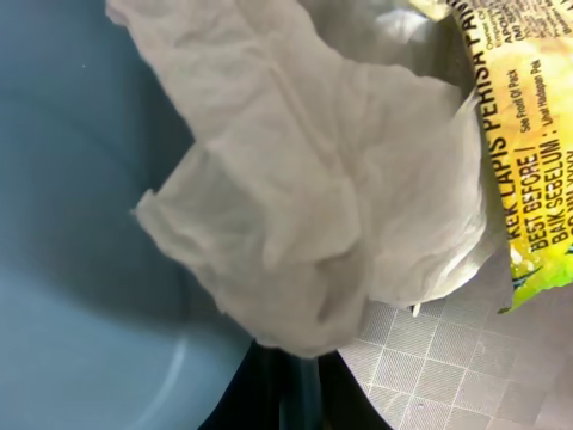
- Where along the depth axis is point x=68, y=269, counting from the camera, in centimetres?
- 11.0 centimetres
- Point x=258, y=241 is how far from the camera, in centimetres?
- 7.8 centimetres
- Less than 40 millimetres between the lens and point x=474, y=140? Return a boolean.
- False
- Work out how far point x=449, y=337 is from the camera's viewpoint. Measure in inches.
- 4.3 inches
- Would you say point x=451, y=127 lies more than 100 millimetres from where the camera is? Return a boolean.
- False
